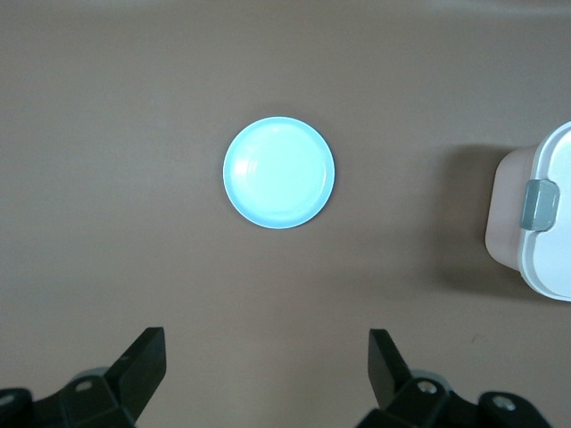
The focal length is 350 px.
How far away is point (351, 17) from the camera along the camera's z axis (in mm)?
574

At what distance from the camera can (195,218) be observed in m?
0.60

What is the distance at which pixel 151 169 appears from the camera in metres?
0.60

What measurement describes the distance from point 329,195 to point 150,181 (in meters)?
0.31

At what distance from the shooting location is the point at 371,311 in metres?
0.61

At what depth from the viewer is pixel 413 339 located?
2.013 ft

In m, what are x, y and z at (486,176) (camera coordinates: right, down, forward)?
(0.341, -0.070, 0.590)

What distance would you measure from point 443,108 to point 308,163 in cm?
24.9

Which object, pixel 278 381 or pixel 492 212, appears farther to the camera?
pixel 278 381

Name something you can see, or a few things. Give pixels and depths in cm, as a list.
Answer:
- box (544,222): 43.7 cm

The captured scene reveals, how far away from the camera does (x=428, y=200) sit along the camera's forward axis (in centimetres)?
59.5

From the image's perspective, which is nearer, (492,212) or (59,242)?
(492,212)

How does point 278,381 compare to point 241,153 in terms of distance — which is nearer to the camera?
point 241,153

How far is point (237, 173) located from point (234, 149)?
4.1 cm

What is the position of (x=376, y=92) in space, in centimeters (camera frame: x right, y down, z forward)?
(14.8, -21.2, 58.2)

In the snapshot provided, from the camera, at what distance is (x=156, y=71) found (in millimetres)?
585

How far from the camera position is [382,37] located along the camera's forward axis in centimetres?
57.5

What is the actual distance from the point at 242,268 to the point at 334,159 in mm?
248
